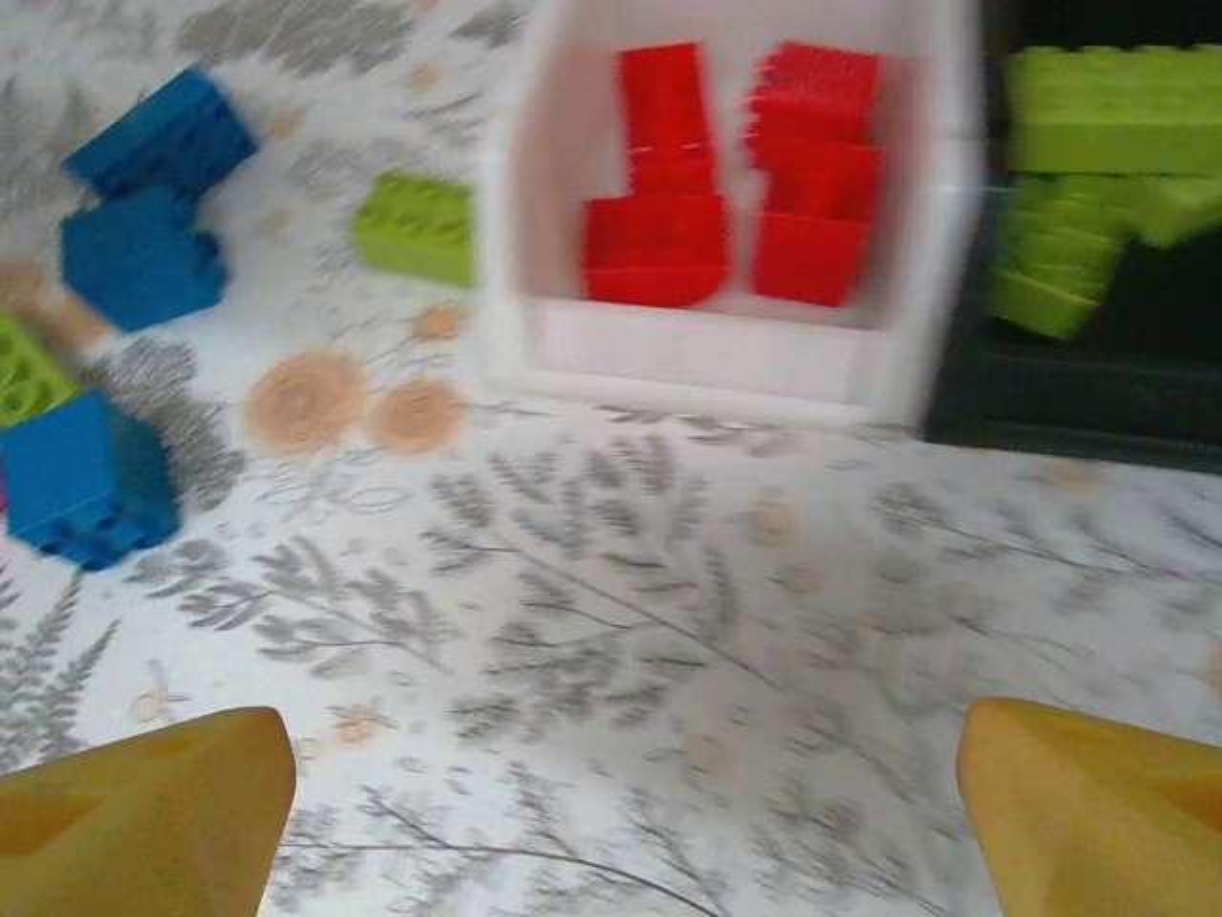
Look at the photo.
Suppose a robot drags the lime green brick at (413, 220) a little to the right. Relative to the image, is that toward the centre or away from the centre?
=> toward the centre
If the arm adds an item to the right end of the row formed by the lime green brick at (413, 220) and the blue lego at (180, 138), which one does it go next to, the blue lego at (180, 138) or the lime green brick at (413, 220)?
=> the lime green brick
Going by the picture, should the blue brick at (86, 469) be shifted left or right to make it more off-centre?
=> left
